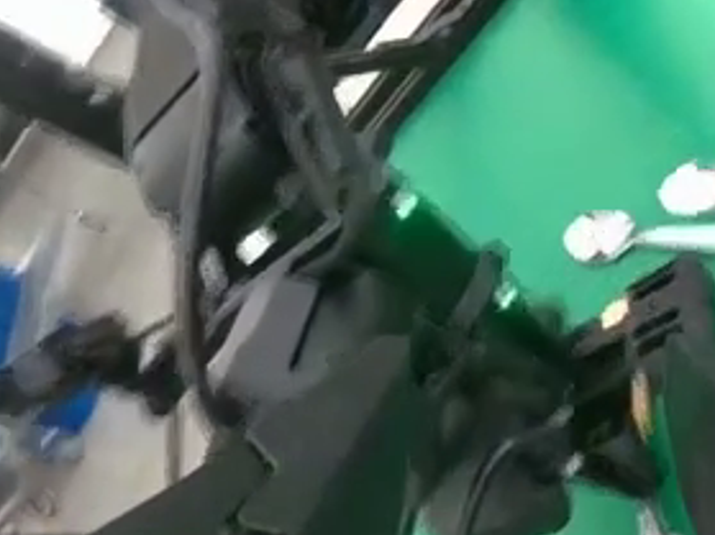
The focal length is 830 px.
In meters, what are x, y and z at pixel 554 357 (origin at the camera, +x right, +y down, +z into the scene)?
(0.082, 0.037, 0.337)

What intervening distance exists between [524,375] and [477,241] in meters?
0.281

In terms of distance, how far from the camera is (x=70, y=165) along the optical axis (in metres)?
5.150

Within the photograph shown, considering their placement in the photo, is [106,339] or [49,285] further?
[49,285]

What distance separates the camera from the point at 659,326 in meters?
0.304

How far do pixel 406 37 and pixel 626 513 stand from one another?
489 mm

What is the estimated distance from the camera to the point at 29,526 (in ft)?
12.467

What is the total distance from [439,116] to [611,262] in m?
0.280

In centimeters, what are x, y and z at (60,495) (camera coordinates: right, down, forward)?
(-126.4, 98.0, 380.3)

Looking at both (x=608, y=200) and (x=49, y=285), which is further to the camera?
(x=49, y=285)

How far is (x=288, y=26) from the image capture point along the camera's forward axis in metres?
0.303

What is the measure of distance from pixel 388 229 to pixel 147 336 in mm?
674

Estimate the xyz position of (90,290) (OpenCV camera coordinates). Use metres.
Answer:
(-1.336, 0.112, 4.428)

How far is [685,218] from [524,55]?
0.250m

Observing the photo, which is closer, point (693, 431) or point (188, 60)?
point (693, 431)

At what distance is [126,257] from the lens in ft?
13.844

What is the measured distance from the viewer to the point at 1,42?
0.677 m

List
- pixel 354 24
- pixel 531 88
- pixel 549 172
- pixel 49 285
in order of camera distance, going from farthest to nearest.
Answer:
1. pixel 49 285
2. pixel 354 24
3. pixel 531 88
4. pixel 549 172

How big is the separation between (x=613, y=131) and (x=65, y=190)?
16.003 ft

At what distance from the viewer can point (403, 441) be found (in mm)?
99

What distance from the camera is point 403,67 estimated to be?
29.19 inches

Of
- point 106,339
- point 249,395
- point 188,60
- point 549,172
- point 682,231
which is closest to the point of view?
point 249,395

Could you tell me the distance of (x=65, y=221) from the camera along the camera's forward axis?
4800 mm
